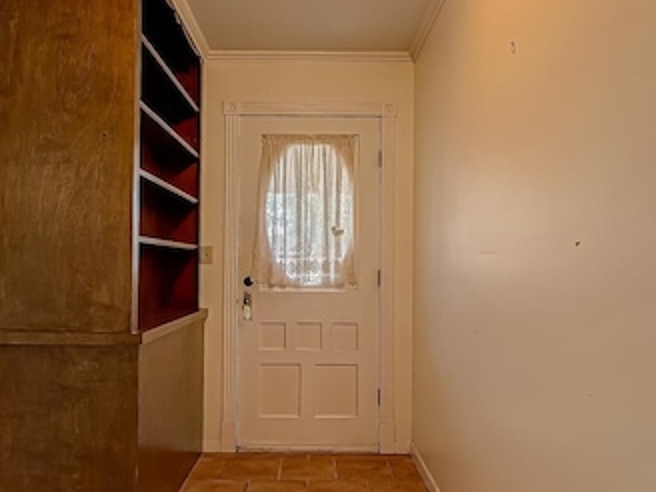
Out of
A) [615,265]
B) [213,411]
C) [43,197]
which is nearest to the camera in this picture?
[615,265]

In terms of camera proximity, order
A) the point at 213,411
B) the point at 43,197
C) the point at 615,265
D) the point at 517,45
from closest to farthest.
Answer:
the point at 615,265
the point at 517,45
the point at 43,197
the point at 213,411

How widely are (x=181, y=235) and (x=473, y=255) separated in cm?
200

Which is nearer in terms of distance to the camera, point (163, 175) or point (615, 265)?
point (615, 265)

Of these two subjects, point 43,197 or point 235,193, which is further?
point 235,193

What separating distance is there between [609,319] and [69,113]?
6.64 ft

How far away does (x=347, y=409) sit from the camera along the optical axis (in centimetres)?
346

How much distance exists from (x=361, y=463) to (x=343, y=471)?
178mm

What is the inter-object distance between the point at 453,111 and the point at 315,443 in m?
2.18

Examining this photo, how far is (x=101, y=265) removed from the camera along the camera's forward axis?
2.17m

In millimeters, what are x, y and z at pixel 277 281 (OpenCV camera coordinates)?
(-318, 222, 3462)

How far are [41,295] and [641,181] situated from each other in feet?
6.82

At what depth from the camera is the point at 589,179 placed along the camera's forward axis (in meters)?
1.23

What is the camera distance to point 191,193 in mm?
3466

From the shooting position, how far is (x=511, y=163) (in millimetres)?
1723

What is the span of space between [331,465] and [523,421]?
1.90m

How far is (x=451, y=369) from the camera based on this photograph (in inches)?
96.8

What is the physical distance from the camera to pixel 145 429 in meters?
2.25

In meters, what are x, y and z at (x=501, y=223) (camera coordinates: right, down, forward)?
(0.57, -0.07, 1.80)

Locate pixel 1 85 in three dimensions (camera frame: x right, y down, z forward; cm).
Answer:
(-128, -63, 219)

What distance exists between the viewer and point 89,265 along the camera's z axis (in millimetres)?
2172

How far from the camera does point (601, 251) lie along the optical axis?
1.18 m
